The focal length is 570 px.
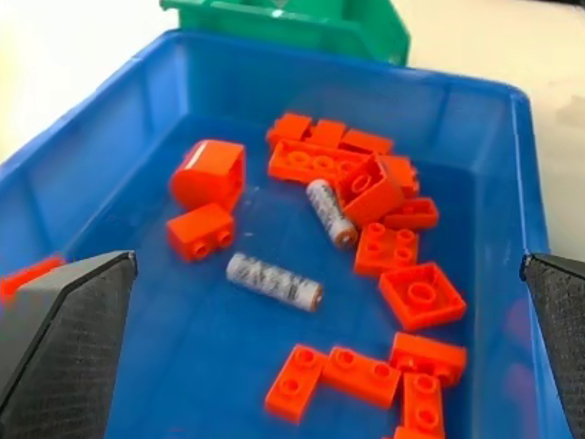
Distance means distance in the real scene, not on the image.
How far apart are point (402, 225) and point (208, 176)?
107mm

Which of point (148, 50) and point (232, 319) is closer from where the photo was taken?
point (232, 319)

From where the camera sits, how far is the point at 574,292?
0.086m

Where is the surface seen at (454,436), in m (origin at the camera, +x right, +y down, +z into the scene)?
(0.062, 0.084, 0.215)

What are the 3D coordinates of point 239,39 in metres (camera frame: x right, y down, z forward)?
(-0.034, -0.117, 0.364)

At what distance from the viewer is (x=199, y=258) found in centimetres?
27.9

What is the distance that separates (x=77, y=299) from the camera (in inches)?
2.96

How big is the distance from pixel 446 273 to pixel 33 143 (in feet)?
0.679

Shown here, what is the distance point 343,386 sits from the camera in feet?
0.748

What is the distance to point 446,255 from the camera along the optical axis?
0.296 meters

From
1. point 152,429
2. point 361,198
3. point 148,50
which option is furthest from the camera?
point 148,50

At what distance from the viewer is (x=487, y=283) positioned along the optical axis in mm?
263

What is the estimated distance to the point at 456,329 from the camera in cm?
25.5

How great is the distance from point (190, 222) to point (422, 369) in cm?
13.1

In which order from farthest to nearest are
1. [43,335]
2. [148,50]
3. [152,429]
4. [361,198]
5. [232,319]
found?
1. [148,50]
2. [361,198]
3. [232,319]
4. [152,429]
5. [43,335]

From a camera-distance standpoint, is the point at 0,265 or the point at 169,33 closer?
the point at 0,265

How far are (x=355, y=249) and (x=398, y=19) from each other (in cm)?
25.3

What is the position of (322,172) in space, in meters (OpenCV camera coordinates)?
(0.017, -0.027, 0.331)

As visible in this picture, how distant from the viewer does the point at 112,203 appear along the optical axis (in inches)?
12.21

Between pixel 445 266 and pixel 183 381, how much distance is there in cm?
14.3

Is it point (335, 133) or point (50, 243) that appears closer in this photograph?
point (50, 243)

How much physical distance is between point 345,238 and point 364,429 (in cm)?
10.5

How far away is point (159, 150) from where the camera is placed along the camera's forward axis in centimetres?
35.3
